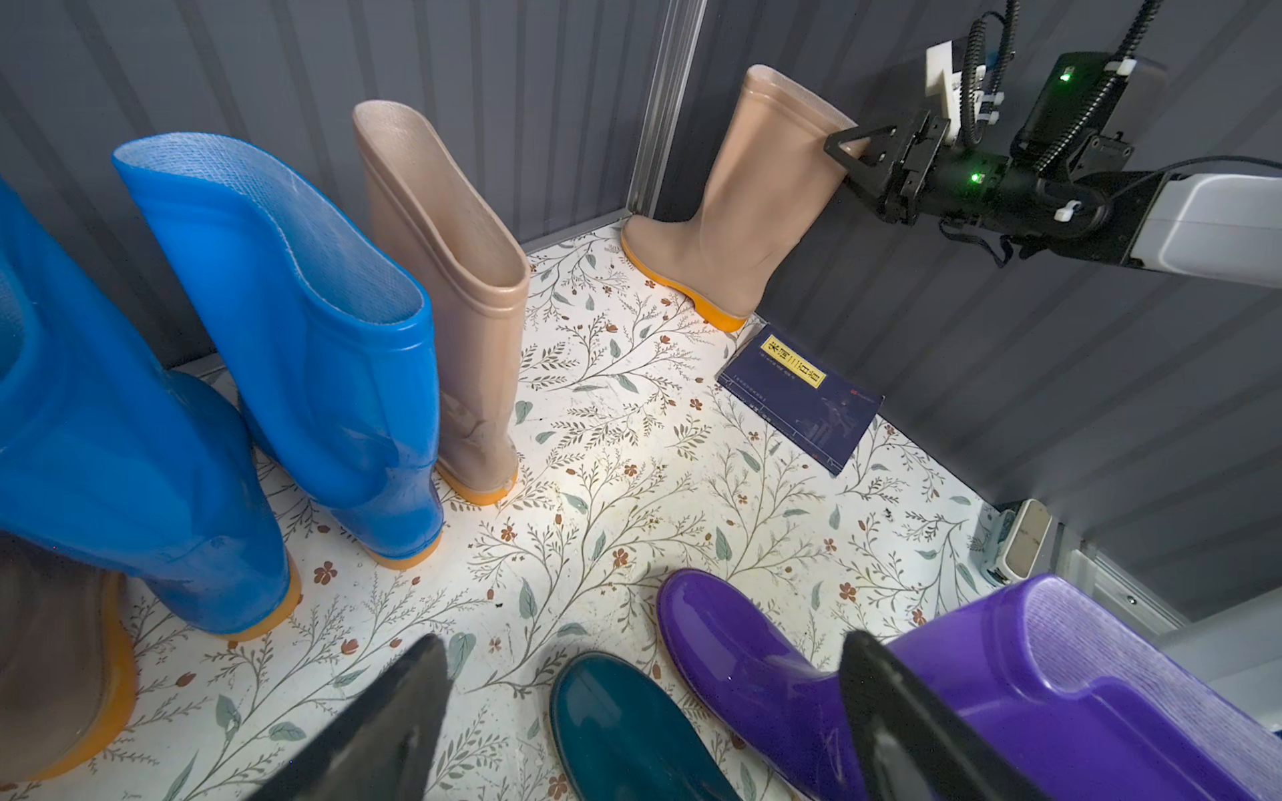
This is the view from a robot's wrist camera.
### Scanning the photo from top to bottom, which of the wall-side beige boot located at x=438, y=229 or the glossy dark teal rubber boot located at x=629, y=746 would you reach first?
the wall-side beige boot

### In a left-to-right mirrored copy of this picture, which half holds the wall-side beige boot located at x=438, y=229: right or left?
right

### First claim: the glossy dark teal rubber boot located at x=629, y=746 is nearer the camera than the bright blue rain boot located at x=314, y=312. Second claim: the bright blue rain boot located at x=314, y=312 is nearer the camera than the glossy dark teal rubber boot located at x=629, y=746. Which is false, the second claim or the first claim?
the first claim

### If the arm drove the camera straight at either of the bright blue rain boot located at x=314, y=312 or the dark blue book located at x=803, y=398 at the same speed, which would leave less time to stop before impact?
the bright blue rain boot

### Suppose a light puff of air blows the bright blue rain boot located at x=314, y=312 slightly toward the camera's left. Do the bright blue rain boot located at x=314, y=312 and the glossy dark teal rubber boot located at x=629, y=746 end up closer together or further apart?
further apart

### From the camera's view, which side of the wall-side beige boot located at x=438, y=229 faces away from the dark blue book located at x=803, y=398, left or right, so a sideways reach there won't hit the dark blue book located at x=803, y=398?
left

